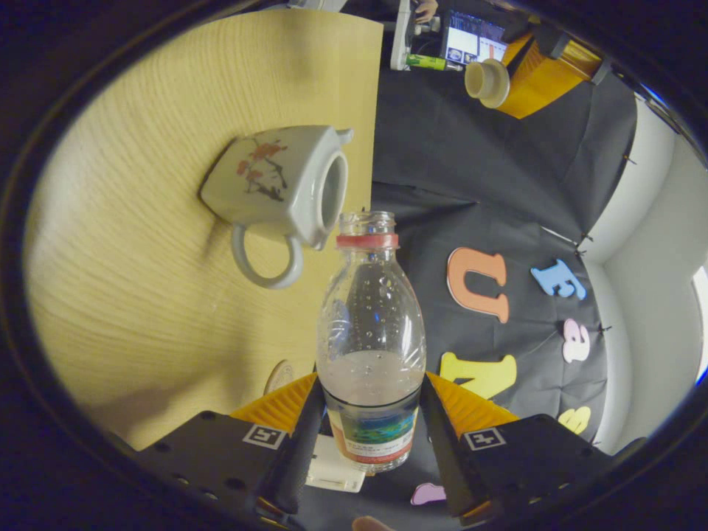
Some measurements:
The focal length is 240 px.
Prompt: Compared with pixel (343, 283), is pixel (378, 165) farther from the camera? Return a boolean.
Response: true

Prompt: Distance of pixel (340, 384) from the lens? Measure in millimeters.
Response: 100

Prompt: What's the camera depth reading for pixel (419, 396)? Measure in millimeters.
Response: 107

